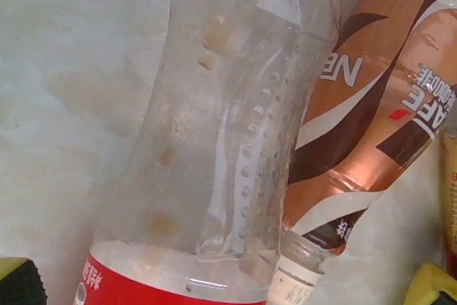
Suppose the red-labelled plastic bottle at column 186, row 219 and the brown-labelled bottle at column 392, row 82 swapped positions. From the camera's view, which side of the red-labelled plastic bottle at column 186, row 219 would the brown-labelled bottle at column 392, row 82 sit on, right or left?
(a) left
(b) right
(a)
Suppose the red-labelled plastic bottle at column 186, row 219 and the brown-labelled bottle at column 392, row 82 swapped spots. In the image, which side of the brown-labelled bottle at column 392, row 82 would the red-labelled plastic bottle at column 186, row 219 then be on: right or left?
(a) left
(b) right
(b)
